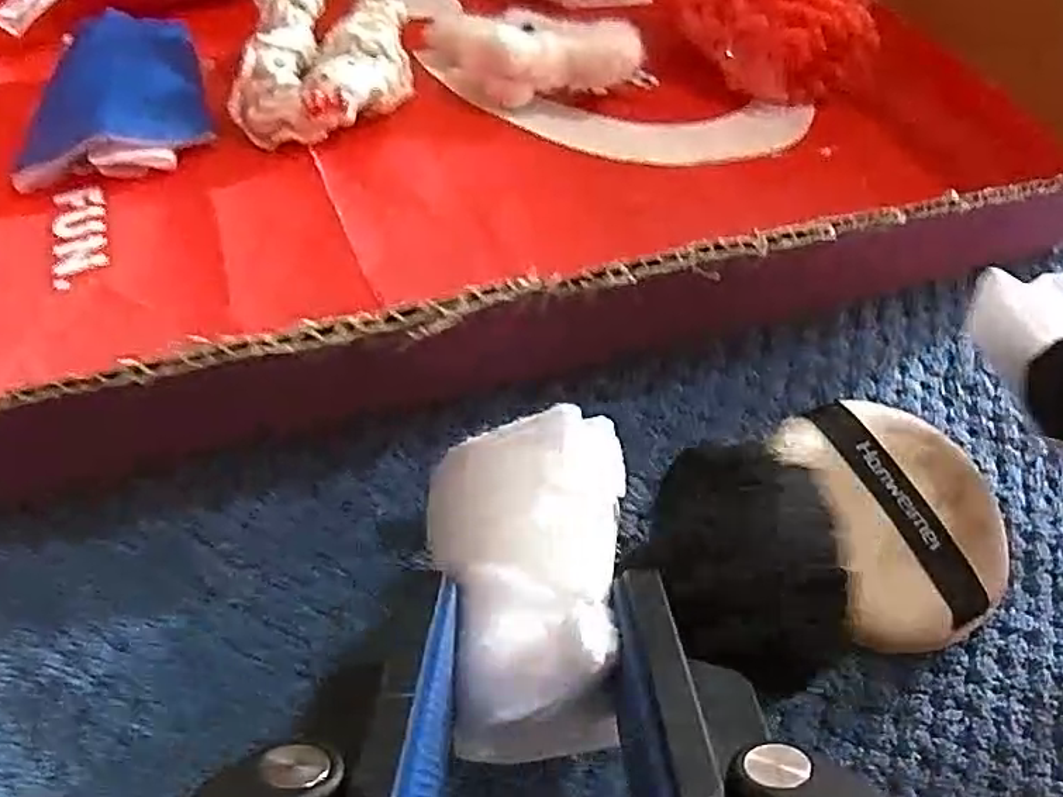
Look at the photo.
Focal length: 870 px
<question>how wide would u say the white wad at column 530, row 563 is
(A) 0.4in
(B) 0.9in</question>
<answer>B</answer>
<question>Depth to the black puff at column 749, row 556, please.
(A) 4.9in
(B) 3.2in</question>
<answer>A</answer>
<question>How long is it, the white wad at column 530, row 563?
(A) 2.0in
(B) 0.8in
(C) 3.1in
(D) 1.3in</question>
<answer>A</answer>
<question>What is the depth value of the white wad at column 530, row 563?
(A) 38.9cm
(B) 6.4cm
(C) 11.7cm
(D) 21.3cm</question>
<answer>C</answer>
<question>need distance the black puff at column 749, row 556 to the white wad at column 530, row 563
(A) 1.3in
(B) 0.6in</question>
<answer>A</answer>
